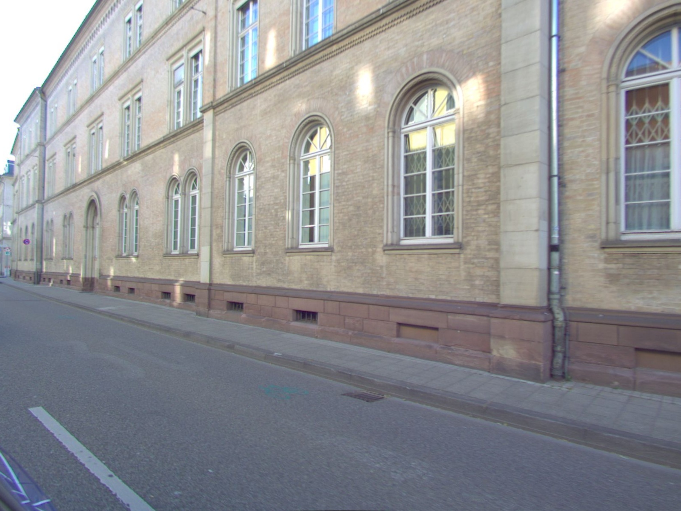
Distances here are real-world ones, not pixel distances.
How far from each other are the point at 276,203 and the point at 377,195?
309 centimetres

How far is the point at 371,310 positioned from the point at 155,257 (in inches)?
440

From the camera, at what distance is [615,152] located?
5.41 metres

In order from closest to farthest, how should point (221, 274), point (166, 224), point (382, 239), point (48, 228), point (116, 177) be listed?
point (382, 239) < point (221, 274) < point (166, 224) < point (116, 177) < point (48, 228)

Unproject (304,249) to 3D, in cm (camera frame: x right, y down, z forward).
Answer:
(-76, -12, 905)

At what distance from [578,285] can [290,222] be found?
5.91 metres

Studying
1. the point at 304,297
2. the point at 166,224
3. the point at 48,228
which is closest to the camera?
the point at 304,297

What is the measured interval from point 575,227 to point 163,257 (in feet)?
44.2

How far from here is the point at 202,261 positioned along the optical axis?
484 inches

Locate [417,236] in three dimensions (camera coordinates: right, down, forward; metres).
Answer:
(1.39, -0.32, 7.65)

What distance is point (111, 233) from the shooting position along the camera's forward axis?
19.7m

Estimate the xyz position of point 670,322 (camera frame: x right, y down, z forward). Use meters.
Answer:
(3.88, 0.77, 4.96)

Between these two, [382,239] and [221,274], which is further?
[221,274]

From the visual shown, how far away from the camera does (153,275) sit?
52.3 feet

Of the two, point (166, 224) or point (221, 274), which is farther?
point (166, 224)

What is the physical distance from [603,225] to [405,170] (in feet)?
10.7

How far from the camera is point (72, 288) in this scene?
953 inches

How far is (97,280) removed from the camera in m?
20.8

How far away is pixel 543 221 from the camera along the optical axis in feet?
18.1

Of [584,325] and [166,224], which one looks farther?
[166,224]

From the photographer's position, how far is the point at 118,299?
18292mm

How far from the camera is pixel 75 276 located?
2425cm

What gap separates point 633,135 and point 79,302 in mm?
19204
